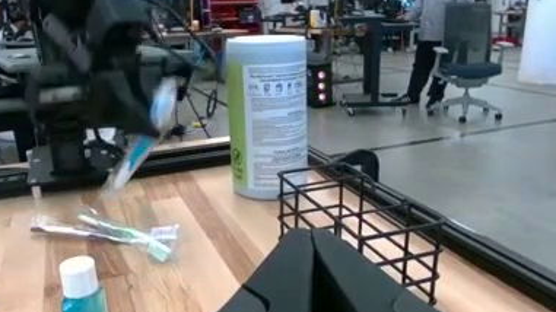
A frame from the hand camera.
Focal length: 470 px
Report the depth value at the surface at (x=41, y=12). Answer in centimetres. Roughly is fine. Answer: 53 centimetres
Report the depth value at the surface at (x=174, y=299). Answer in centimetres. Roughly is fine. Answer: 43 centimetres
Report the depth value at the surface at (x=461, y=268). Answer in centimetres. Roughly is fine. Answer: 47 centimetres
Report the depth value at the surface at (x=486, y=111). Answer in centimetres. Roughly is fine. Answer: 465 centimetres
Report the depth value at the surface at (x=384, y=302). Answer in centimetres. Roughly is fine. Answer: 7 centimetres
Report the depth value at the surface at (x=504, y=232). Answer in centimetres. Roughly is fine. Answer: 235 centimetres
